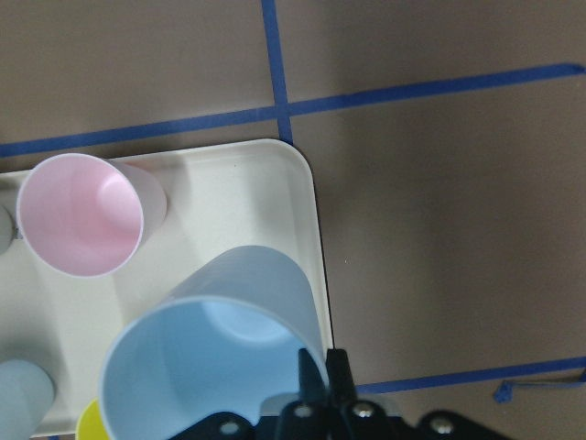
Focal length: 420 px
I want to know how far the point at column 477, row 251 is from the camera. Roughly 34.4 centimetres.
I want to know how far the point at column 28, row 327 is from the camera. Roughly 35.3 centimetres.
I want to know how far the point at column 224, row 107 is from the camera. Roughly 32.7 centimetres.
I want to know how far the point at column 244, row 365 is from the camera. Roughly 20.0 centimetres.
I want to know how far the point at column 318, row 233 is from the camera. Roughly 33.8 centimetres.
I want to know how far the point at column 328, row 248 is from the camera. Roughly 34.5 centimetres.
